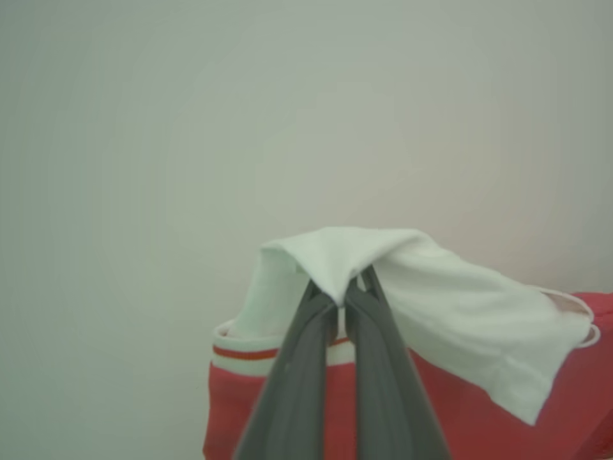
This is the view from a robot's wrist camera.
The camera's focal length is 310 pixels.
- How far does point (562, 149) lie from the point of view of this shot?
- 0.371 metres
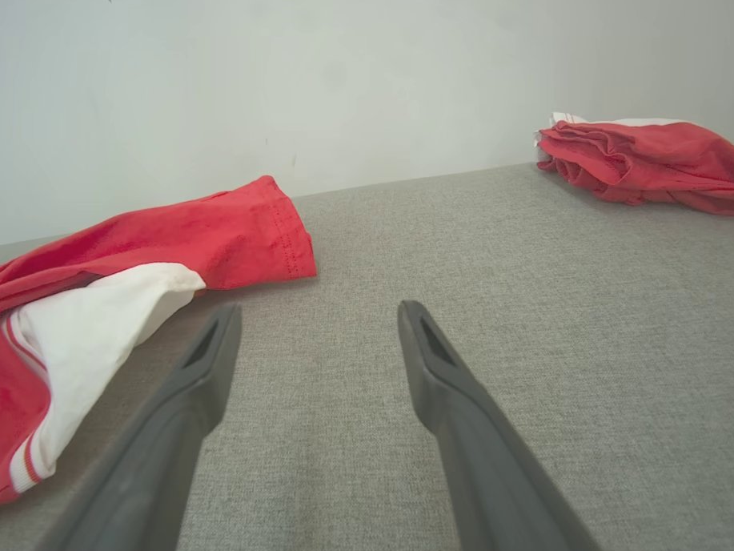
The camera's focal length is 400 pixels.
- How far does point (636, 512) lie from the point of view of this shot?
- 0.140 metres
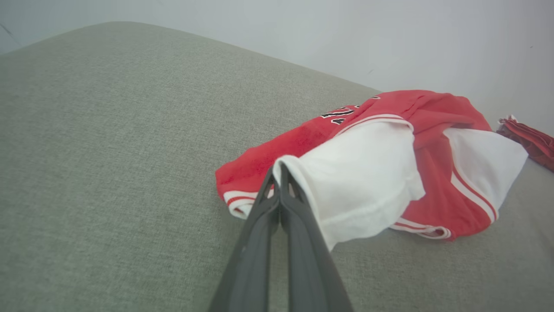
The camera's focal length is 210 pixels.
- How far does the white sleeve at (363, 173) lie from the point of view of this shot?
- 0.123 metres
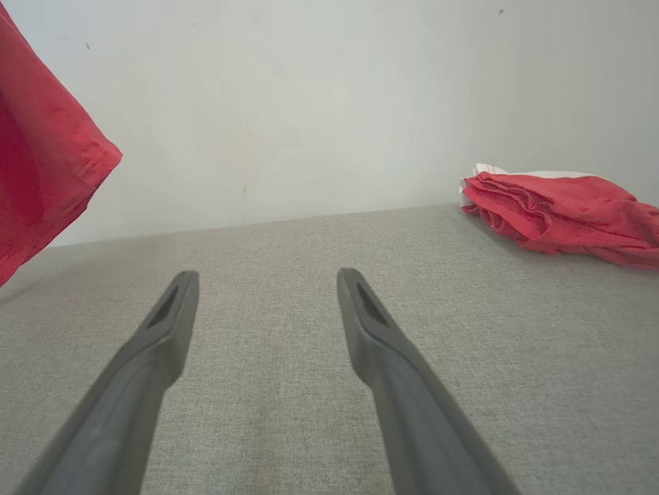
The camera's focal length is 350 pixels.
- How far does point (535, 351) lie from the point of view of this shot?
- 0.224 metres
